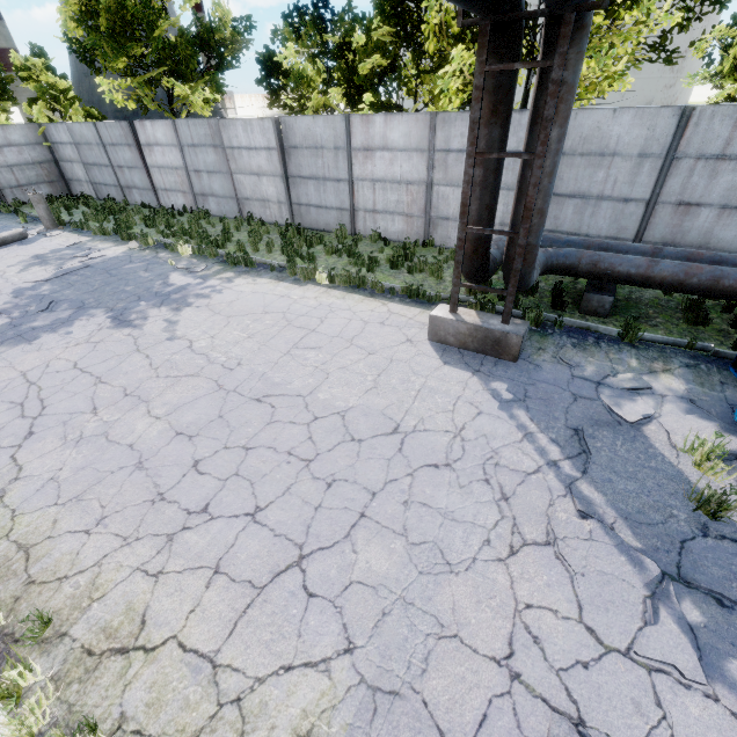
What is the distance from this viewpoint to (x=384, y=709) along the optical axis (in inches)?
116

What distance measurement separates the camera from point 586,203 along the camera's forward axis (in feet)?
31.7

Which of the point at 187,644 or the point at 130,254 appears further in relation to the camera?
the point at 130,254

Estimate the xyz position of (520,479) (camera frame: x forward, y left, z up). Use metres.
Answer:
(4.73, -1.94, -1.41)

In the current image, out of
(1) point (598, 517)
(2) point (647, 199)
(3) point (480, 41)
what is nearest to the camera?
(1) point (598, 517)

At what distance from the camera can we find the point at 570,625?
3.40 metres

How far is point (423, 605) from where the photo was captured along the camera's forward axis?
3565mm

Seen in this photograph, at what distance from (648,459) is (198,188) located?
18.9m

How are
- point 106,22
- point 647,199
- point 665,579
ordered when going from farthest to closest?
point 106,22 → point 647,199 → point 665,579

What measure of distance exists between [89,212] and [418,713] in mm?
23271

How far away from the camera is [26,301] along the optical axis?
977 centimetres

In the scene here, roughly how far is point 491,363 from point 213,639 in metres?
5.68

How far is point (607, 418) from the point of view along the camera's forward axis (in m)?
5.57

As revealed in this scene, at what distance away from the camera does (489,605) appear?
355 cm

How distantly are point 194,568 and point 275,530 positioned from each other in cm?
88

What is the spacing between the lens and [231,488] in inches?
186

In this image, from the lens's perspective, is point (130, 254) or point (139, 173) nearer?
point (130, 254)

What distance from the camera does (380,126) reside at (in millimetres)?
11375

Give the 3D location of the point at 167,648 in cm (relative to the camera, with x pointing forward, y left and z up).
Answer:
(333, 182, -253)

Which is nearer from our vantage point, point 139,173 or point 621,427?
point 621,427

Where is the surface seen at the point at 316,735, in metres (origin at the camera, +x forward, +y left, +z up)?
(2.84, 0.40, -2.82)

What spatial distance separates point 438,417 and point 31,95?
112 m

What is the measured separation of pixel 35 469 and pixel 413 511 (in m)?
5.16
